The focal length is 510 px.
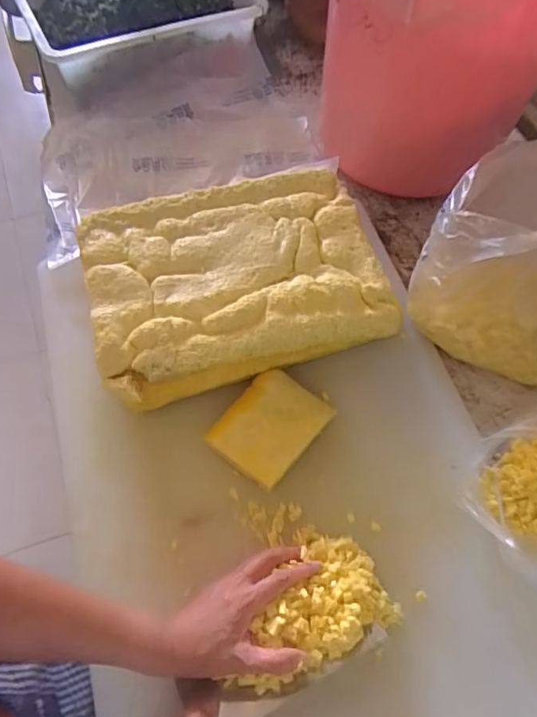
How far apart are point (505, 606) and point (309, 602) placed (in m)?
0.22

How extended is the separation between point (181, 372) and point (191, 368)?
1.2 centimetres

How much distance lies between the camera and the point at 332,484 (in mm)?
579

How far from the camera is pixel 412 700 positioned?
476mm

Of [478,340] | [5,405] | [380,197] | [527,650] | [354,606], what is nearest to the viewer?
[354,606]

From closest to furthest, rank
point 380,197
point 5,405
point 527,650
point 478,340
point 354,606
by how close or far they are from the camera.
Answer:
1. point 354,606
2. point 527,650
3. point 478,340
4. point 380,197
5. point 5,405

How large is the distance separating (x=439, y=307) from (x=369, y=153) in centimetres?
41.3

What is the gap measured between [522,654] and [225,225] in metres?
0.58

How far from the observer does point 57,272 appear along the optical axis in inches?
28.49

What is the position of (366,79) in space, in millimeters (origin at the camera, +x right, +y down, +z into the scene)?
(138, -394, 771)

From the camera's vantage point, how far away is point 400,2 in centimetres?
59.4

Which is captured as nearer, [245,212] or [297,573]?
[297,573]

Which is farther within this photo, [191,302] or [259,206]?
[259,206]

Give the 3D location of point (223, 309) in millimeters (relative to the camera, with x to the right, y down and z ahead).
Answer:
(-52, -54, 589)

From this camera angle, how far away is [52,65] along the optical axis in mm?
918

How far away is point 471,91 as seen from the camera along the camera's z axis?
0.72 m

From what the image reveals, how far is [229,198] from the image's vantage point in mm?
683

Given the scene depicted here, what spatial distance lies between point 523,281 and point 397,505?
11.94 inches

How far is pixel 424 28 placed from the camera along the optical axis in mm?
606

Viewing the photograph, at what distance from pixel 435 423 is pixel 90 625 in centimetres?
41.3

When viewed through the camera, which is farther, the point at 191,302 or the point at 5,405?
the point at 5,405

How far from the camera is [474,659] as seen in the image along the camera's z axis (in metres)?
0.49

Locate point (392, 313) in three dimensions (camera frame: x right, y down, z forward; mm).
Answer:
(142, -50, 601)
